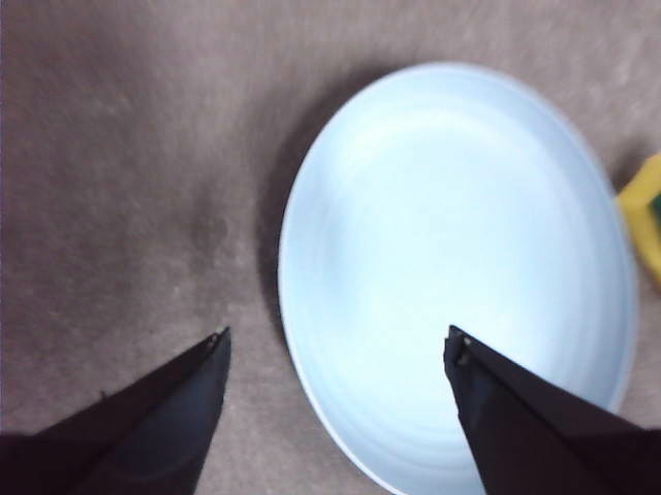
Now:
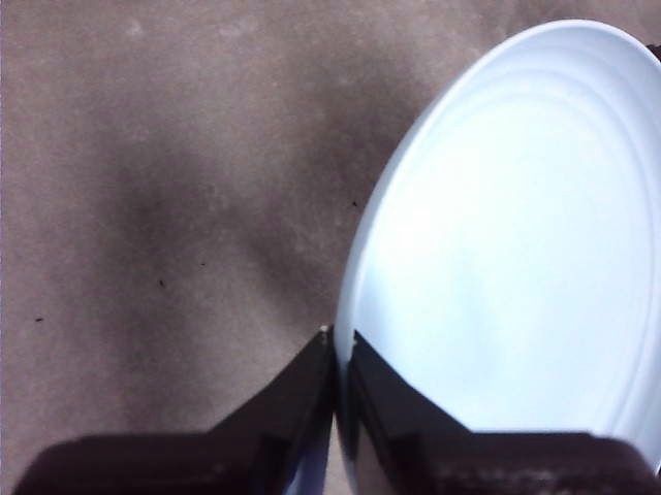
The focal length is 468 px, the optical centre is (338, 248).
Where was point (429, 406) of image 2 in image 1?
on the gripper
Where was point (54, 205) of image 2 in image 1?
out of view
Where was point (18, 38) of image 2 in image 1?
out of view
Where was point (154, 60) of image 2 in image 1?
out of view
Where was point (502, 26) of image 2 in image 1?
[625, 62]
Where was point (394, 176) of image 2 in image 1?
moved
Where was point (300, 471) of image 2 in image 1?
on the gripper
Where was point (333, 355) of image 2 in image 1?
on the gripper
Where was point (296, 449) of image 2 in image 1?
on the gripper
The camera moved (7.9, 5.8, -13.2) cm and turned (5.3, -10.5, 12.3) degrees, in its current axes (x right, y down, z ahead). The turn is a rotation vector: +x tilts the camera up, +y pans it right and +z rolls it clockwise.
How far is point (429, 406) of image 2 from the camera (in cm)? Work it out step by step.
In image 1: it moves with the camera, so can't triangulate
Estimated depth ≈ 8.7 cm
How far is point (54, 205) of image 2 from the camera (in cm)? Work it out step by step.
In image 1: out of view, so can't triangulate
Estimated depth ≈ 31.3 cm
